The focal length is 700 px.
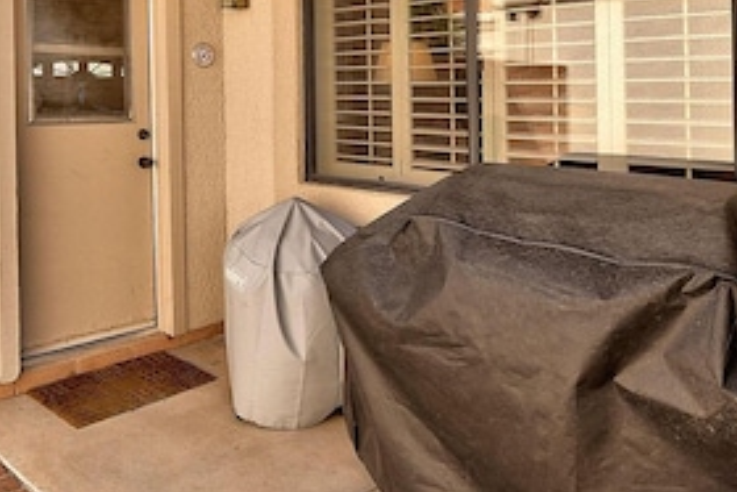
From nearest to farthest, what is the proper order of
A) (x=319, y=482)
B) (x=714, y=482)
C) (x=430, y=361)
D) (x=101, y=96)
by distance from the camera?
(x=714, y=482), (x=430, y=361), (x=319, y=482), (x=101, y=96)

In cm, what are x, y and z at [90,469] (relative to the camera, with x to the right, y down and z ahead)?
(-135, 107, 329)

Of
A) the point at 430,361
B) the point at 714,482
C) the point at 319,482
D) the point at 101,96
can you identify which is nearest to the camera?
the point at 714,482

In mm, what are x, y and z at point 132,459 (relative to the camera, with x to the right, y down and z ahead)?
(-1183, 1052, 3421)

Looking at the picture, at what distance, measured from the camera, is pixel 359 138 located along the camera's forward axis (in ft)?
15.7

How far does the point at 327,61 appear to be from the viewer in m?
4.86

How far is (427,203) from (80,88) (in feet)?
8.56

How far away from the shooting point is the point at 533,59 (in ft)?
13.2

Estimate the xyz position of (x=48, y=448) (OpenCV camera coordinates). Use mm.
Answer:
(-1644, 1038, 3440)

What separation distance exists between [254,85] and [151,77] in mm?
749

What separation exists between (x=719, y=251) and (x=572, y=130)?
174cm

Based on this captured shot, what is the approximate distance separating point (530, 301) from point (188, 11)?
3.46 meters

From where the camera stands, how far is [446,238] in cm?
277

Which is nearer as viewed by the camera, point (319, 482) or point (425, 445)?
point (425, 445)

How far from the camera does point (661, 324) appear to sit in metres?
2.24

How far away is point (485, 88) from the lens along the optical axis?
164 inches

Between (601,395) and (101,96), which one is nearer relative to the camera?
(601,395)

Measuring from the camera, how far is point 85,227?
4454mm

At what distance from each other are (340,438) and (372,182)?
1674 millimetres

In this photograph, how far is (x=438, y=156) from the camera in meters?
4.48

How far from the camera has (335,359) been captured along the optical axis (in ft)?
12.8

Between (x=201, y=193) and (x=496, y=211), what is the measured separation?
9.06ft

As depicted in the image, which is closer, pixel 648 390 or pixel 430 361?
pixel 648 390
